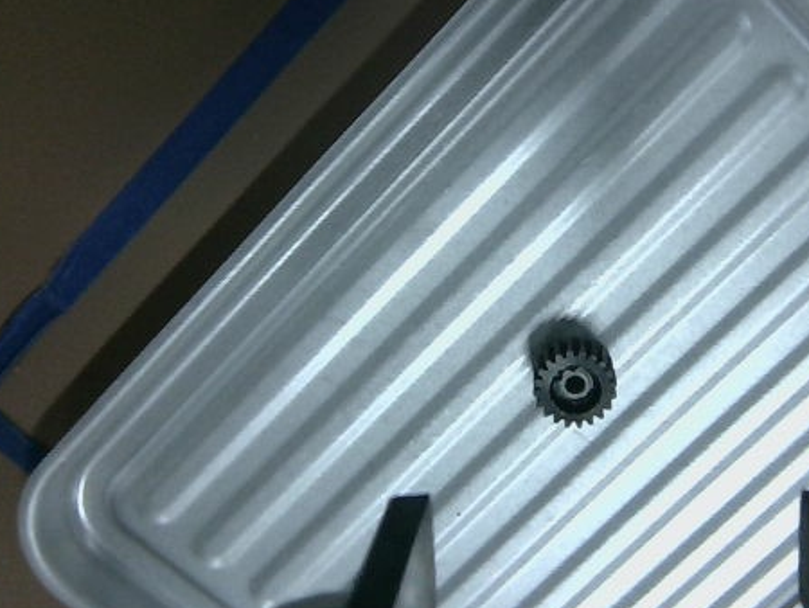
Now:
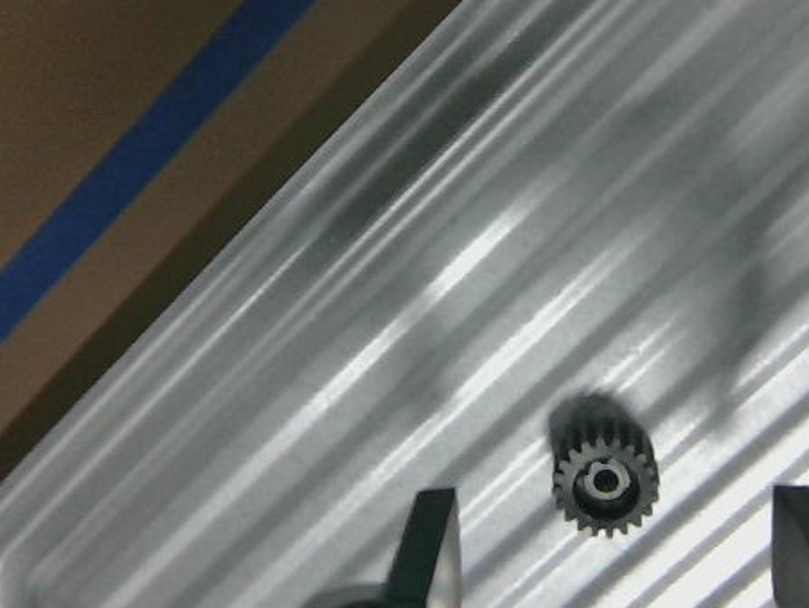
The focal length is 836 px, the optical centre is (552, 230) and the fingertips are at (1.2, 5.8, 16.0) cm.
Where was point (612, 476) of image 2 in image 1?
[579, 381]
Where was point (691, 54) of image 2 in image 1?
[632, 51]
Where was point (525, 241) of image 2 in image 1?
[506, 201]
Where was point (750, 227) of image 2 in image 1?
[682, 184]
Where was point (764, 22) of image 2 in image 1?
[687, 24]
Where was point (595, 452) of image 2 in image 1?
[566, 362]
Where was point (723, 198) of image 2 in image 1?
[660, 162]
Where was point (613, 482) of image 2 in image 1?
[581, 385]
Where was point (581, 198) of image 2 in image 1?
[549, 165]
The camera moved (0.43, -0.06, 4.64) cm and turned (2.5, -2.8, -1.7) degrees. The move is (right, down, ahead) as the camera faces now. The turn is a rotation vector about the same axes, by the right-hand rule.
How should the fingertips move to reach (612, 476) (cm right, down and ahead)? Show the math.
In image 1: (579, 381)
Lens distortion: small
Corrected for the turn = (579, 381) rotated by (-2.5, 2.8, 1.7) degrees = (615, 421)
Parallax in y = 421 - 476 = -55 px
Pixels from centre = 421 - 230 = 191 px
Depth = (focal length * move down - pixels from centre * move ahead) / parallax = (836 * (-0.06) - 191 * 4.64) / (-55) = (-50.16 - 886.24) / (-55) = -936.4 / (-55) = 17.0 cm
Right of the camera = (x - centre x) * depth / focal length = (612 - 552) * 17.0 / 836 = 1.2 cm
Down from the camera = (y - centre y) * depth / focal length = (476 - 230) * 17.0 / 836 = 5.0 cm
From the fingertips = (right, down, depth) - fingertips = (1.2, 5.0, 17.0) - (1.2, 5.8, 16.0) = (0.0, -0.8, 1.0) cm
Between the fingers? maybe
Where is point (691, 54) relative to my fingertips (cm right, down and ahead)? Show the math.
In image 1: (632, 51)
Lens distortion: small
Corrected for the turn = (632, 51) rotated by (-2.5, 2.8, 1.7) degrees = (677, 91)
Parallax in y = 91 - 54 = 37 px
Pixels from centre = 91 - 230 = -139 px
Depth = (focal length * move down - pixels from centre * move ahead) / parallax = (836 * (-0.06) - (-139) * 4.64) / 37 = (-50.16 - (-644.96)) / 37 = 594.8 / 37 = 16.1 cm
Right of the camera = (x - centre x) * depth / focal length = (691 - 552) * 16.1 / 836 = 2.7 cm
Down from the camera = (y - centre y) * depth / focal length = (54 - 230) * 16.1 / 836 = -3.4 cm
From the fingertips = (right, down, depth) - fingertips = (2.7, -3.4, 16.1) - (1.2, 5.8, 16.0) = (1.5, -9.2, 0.1) cm
Between the fingers? no
